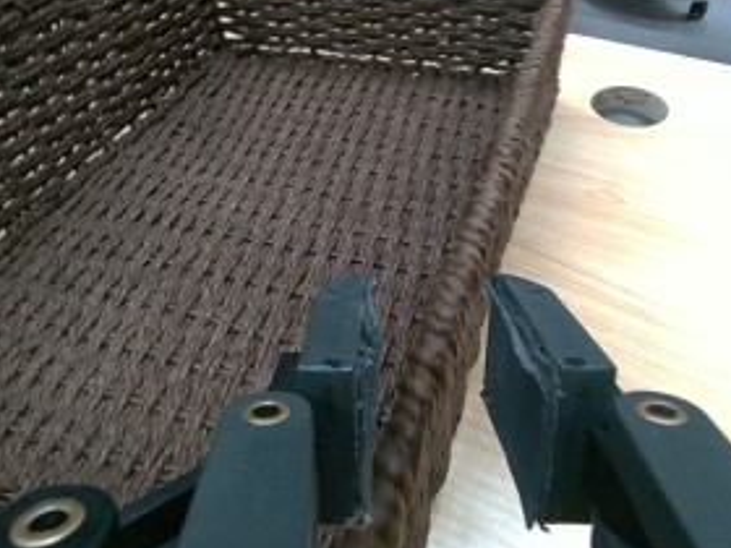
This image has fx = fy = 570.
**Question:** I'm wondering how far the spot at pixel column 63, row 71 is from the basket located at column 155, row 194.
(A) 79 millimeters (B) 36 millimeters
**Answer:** (A)

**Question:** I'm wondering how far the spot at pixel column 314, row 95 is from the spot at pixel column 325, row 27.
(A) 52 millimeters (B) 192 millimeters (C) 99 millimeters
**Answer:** (A)

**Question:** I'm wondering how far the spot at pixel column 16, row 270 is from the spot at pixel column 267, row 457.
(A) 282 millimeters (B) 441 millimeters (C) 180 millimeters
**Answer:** (A)

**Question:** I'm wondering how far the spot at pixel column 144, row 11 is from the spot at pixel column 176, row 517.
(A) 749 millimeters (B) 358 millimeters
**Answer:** (B)

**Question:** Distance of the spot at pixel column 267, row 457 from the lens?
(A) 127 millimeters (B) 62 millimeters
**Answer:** (B)

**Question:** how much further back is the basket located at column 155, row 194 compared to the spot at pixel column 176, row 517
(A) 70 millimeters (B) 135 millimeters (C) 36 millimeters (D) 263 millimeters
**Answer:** (D)

